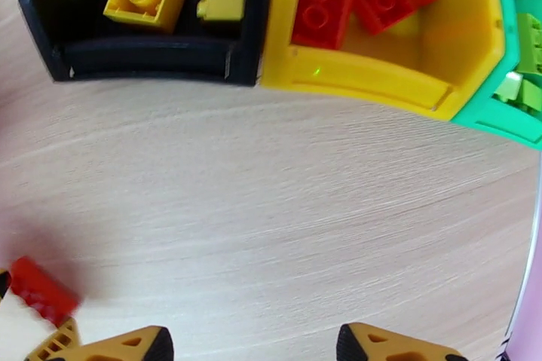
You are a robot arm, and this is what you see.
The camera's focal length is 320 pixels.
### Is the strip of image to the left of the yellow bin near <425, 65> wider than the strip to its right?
yes

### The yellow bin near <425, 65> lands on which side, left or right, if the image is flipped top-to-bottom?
right

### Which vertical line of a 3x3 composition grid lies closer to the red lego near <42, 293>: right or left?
left

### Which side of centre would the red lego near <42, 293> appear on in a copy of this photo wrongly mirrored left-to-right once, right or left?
right

